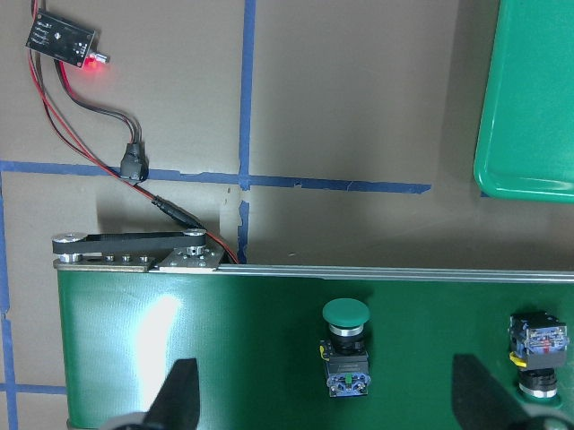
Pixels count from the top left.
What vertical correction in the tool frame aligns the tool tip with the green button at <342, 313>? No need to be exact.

Move the gripper 42 millimeters down.

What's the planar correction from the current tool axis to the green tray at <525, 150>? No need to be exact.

Correction is 218 millimeters right and 94 millimeters up.

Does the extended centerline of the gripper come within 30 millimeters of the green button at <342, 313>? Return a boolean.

False

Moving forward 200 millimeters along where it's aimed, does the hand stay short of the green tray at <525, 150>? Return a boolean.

True

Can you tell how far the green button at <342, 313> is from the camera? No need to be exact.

Somewhere near 341 millimeters.

